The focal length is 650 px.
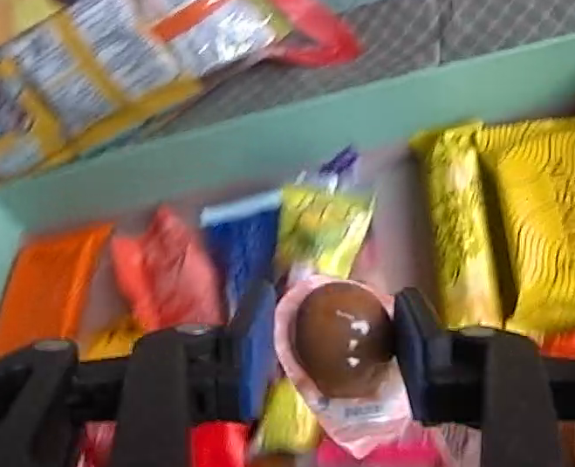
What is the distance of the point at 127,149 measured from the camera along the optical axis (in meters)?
0.347

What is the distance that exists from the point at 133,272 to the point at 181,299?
0.130 feet

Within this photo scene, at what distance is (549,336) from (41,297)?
0.878 feet

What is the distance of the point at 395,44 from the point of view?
40.6 centimetres

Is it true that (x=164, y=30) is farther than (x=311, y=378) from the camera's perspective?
Yes

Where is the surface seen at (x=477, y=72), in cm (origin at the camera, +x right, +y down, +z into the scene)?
(9.0, -7.5, 29.1)

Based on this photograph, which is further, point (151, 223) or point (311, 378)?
point (151, 223)

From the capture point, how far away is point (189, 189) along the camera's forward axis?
0.364m

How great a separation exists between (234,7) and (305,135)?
12.0 cm

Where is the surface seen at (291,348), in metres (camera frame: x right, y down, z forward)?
(0.001, 0.026, 0.143)

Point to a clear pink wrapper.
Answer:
(344, 337)

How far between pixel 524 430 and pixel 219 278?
0.853ft

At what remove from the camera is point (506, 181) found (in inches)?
10.96

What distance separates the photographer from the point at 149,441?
0.227 ft

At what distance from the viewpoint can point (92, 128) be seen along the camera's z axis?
441 mm

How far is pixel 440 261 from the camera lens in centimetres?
27.6

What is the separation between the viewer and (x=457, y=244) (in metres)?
0.271

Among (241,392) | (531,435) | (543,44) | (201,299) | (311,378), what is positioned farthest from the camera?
(201,299)
